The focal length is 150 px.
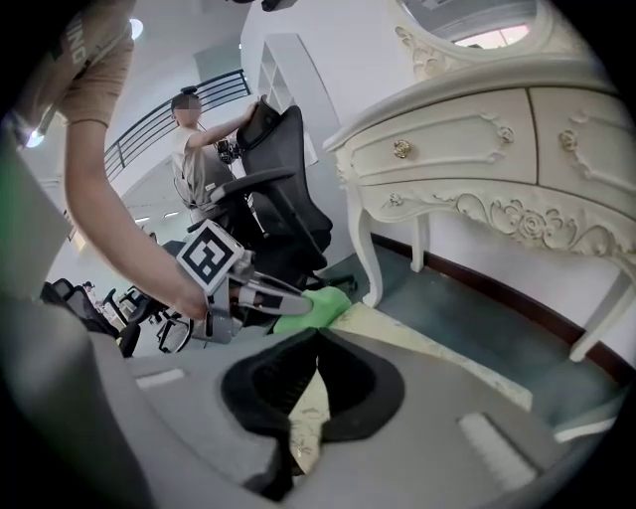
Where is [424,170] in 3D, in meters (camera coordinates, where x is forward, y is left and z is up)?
(0.214, -0.185, 0.146)

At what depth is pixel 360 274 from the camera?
102.5 cm

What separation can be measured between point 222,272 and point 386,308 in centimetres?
79.2

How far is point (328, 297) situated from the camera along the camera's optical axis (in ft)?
0.800

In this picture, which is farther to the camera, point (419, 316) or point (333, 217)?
point (333, 217)

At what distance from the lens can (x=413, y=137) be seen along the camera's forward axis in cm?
19.4

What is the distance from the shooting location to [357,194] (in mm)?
445

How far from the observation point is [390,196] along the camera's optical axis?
308 mm

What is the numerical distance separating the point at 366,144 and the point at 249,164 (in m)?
0.755

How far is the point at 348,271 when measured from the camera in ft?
3.627

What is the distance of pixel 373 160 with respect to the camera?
290 millimetres

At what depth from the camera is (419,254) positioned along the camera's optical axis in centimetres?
74.0

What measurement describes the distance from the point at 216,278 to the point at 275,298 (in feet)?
0.263

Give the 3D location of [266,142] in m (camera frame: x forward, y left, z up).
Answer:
(0.665, 0.283, 0.585)

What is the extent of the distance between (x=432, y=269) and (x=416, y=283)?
148mm

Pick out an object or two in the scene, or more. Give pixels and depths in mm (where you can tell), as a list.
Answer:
- seat [418, 348]
- cloth [317, 301]: 235 mm
- black chair [277, 209]

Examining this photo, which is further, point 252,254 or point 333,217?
point 333,217

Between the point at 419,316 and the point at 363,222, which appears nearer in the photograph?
the point at 363,222
